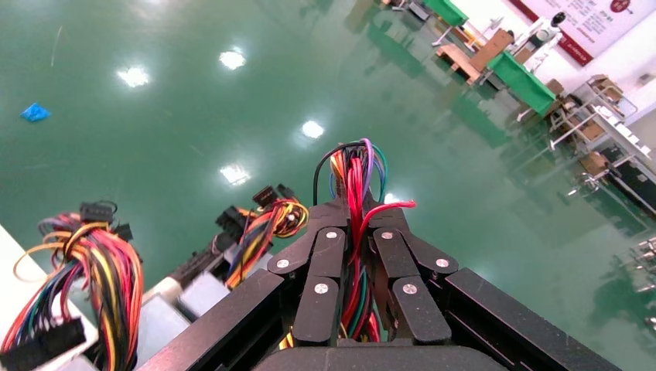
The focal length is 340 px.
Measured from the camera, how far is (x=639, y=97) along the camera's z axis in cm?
344.4

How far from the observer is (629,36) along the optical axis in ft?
10.864

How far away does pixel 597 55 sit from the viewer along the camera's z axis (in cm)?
346.8

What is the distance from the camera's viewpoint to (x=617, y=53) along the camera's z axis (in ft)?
11.135

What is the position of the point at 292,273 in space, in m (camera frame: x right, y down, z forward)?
(-0.011, 0.025, 0.099)

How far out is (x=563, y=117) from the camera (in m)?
3.532

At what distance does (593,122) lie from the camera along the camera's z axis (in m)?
3.388

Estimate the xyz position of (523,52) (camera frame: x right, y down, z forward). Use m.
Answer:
(1.918, -1.362, 3.322)

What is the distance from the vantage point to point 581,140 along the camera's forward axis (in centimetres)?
352.0

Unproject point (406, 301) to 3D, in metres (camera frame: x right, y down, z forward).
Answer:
(0.019, 0.028, 0.085)

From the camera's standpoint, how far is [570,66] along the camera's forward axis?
11.729 ft

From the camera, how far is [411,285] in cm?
9.1
